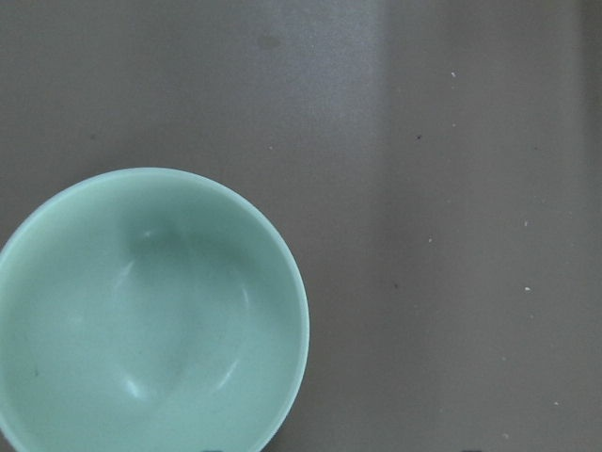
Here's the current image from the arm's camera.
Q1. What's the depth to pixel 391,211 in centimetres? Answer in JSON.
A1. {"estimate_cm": 24.6}

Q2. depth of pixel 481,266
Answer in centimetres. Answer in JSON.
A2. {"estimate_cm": 24.6}

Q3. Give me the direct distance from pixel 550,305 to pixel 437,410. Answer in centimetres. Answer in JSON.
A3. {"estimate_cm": 8.7}

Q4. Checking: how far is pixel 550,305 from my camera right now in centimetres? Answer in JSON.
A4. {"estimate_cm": 24.6}

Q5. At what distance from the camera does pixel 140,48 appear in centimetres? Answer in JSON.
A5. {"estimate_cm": 24.7}

